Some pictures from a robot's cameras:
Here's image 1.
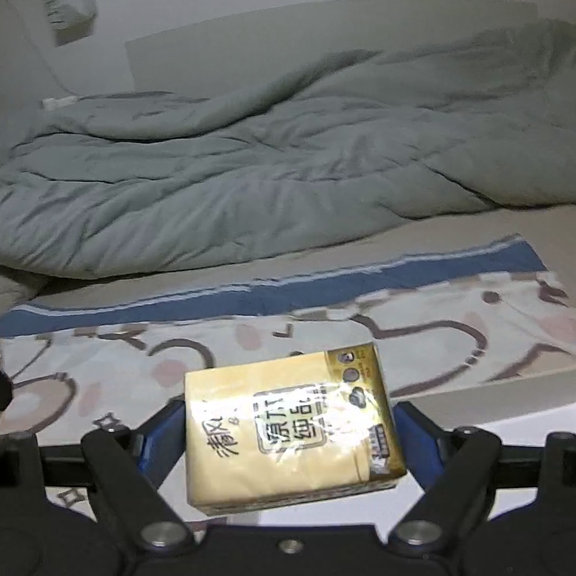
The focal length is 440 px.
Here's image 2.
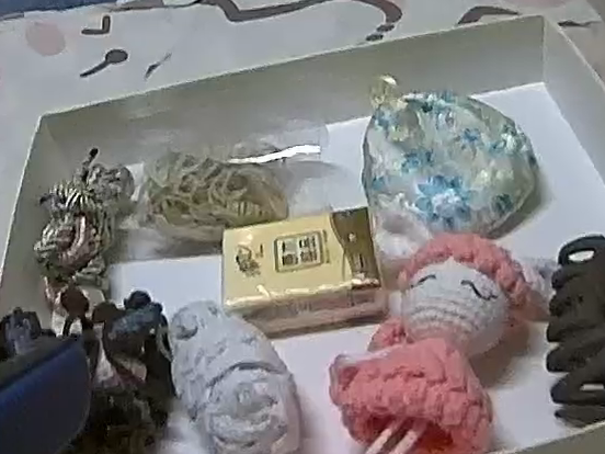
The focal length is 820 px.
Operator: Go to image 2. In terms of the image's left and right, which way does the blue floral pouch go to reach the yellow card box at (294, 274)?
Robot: left
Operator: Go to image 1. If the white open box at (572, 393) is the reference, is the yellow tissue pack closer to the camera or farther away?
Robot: closer
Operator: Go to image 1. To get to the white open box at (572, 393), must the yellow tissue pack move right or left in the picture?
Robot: right
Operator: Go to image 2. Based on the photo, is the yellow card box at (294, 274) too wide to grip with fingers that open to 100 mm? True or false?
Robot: false
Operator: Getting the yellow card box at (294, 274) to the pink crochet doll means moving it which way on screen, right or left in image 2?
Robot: right
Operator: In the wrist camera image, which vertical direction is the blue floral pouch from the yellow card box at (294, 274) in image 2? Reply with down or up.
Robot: up
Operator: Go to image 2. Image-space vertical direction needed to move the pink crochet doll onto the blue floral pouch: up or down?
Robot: up
